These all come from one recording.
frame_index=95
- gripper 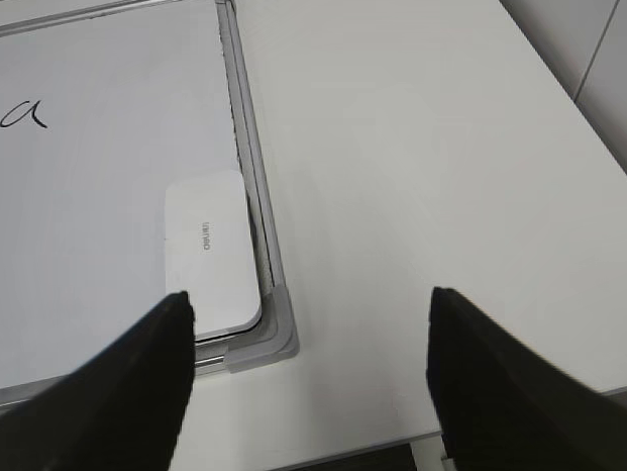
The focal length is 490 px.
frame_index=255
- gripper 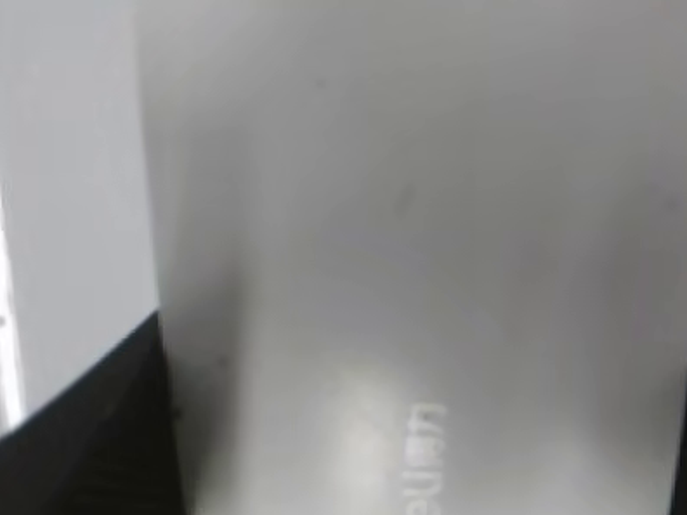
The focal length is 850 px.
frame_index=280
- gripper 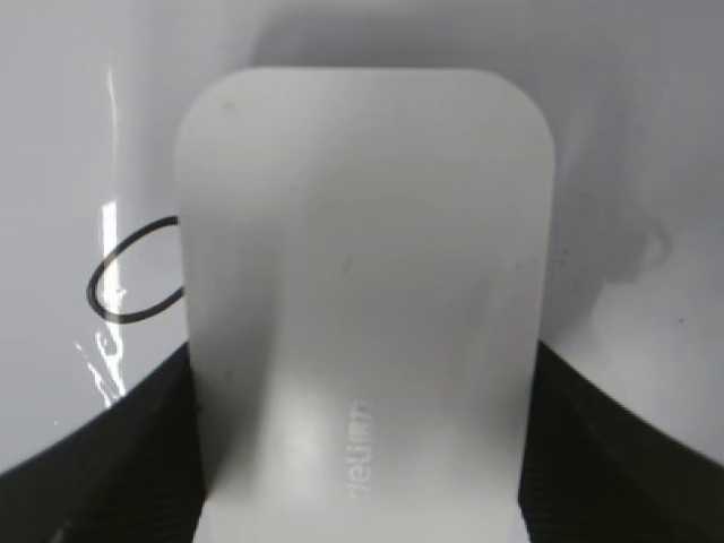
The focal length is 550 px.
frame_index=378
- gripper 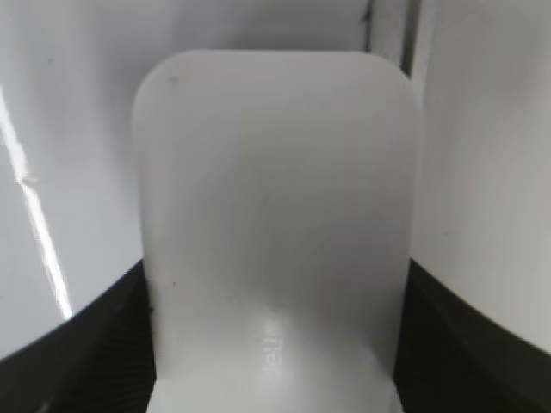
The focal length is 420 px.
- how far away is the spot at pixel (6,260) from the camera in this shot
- approximately 16.6 centimeters
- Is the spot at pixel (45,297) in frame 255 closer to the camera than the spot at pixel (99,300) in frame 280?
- no
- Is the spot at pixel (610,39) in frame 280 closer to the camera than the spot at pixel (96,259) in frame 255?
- yes
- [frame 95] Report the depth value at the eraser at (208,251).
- approximately 36.4 centimeters
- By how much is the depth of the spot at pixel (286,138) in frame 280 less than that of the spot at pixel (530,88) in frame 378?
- 5.8 centimeters
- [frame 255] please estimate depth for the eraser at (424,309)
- approximately 9.7 centimeters
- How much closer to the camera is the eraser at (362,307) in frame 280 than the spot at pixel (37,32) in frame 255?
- 9.9 centimeters
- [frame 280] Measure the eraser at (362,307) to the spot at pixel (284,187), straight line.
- approximately 2.4 centimeters
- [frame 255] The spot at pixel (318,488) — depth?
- approximately 10.7 centimeters
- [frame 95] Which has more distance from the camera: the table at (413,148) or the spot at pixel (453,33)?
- the spot at pixel (453,33)
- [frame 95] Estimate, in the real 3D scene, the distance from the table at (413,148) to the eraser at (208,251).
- approximately 20.1 centimeters
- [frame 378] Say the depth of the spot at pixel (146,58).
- approximately 13.4 centimeters
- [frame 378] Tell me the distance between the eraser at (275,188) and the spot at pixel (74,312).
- approximately 13.1 centimeters
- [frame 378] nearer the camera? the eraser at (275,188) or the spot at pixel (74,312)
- the eraser at (275,188)
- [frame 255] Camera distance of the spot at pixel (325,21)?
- approximately 8.5 centimeters
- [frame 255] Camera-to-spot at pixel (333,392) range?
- approximately 10.2 centimeters
